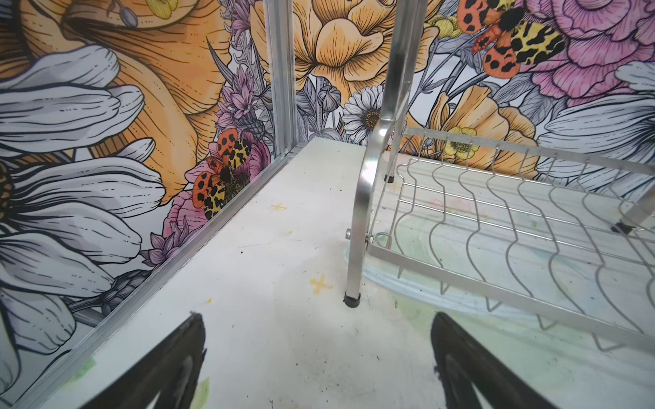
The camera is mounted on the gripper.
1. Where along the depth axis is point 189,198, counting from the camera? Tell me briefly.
33.6 cm or so.
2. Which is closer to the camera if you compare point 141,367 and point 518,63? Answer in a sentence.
I'd say point 141,367.
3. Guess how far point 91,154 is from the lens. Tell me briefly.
Depth: 21.7 cm.
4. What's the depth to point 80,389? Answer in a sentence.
The depth is 17.6 cm.
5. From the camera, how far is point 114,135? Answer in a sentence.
It's about 23.1 cm away.
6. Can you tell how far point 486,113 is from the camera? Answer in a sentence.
I'd estimate 39.4 cm.
